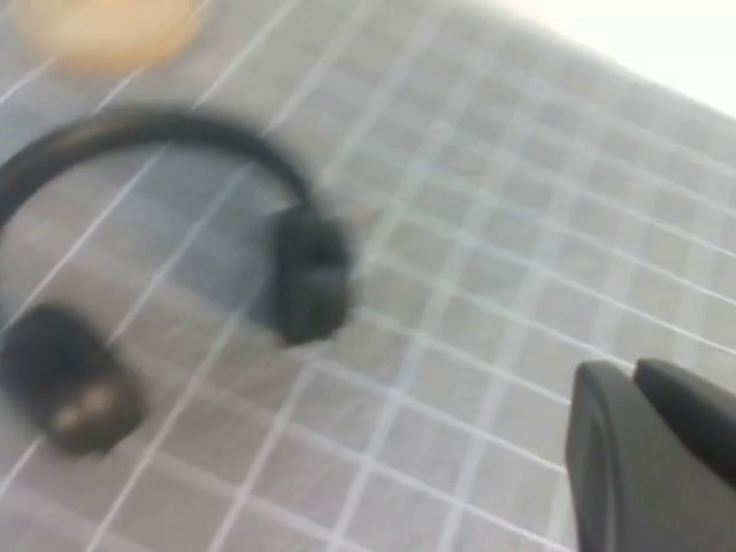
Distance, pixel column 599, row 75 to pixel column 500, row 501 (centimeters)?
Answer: 35.5
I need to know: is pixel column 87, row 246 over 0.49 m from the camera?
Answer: No.
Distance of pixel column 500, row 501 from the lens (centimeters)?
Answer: 34.0
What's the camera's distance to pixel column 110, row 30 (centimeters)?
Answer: 45.2
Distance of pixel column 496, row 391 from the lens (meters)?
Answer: 0.375
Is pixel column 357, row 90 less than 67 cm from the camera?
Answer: Yes.
